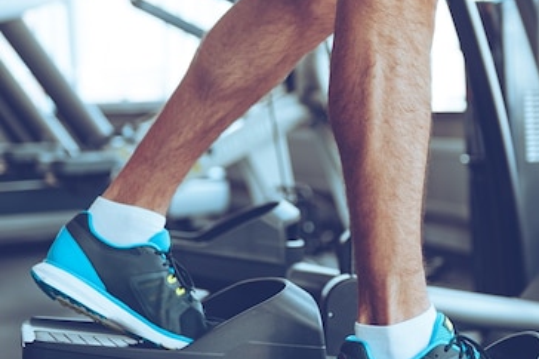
From the lens, the sneaker sole at x=99, y=306 is about 2.0 m away.
